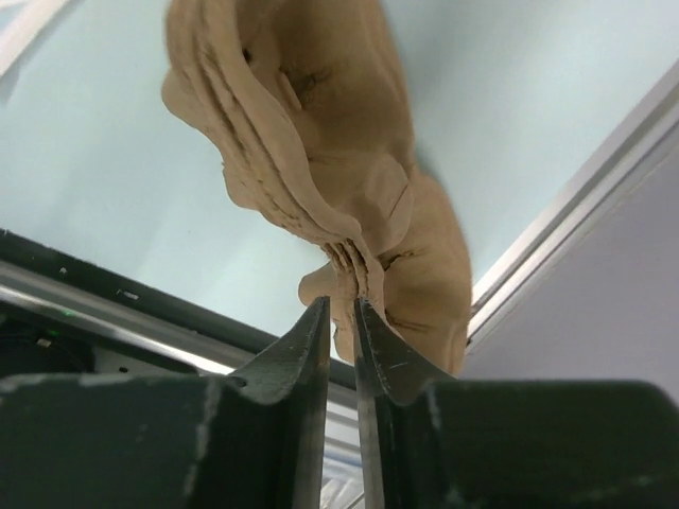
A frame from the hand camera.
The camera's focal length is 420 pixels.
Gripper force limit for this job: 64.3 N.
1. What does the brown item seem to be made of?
Molded paper pulp, it seems
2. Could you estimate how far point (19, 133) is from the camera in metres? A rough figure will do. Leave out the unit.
0.21
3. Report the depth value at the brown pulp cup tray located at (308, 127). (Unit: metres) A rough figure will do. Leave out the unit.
0.19
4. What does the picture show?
A dark two-fingered gripper is at a brown, curvy molded item above a pale surface.
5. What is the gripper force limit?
The gripper force limit is 64.3 N.
